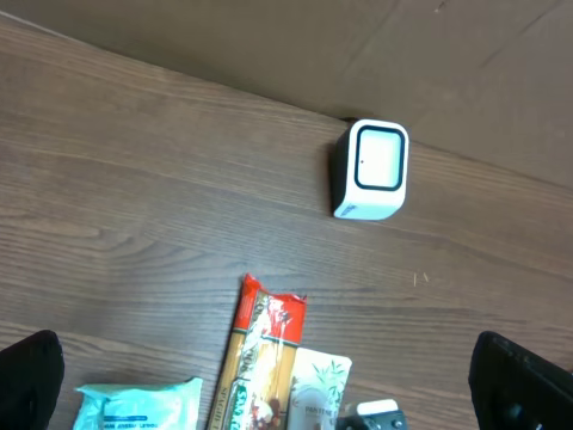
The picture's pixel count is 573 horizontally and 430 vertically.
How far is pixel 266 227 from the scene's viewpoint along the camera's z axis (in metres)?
0.53

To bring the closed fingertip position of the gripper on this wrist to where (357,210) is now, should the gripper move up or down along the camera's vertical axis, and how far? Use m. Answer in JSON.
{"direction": "up", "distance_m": 0.040}

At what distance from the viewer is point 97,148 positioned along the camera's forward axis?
0.49 m

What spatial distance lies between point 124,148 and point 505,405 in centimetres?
51.3

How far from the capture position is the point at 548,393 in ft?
0.23

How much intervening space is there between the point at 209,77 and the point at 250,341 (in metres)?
0.38

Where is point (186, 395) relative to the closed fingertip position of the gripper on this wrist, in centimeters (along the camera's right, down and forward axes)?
(-10.4, 16.8, 32.8)

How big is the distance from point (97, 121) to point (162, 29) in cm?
14.9

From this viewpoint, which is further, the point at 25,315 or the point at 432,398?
the point at 432,398

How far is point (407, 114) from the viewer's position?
595 mm

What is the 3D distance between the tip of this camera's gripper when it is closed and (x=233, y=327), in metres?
0.39

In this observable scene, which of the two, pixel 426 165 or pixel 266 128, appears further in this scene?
pixel 426 165

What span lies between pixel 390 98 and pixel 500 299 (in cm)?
35.2

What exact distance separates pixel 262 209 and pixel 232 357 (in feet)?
0.65

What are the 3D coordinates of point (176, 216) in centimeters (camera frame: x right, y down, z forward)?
(-14.4, 0.2, 49.7)

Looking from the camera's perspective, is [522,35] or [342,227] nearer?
[522,35]

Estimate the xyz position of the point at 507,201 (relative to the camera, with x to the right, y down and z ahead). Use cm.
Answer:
(37.8, -2.3, 68.4)

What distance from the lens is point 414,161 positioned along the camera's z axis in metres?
0.65

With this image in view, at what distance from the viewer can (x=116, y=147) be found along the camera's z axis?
49.9 cm

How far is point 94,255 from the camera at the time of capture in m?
0.45

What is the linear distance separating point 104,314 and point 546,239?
27.69 inches

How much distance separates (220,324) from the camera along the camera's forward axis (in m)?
0.47

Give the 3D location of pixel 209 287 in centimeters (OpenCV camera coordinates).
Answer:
(-9.8, 9.1, 48.4)

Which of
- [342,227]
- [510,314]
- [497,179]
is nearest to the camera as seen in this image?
[342,227]

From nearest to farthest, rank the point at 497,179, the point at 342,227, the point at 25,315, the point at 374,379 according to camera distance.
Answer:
the point at 25,315, the point at 374,379, the point at 342,227, the point at 497,179

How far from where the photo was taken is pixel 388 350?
53.4 cm

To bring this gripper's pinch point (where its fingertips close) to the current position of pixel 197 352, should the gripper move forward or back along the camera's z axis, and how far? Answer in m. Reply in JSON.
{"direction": "forward", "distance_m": 0.362}
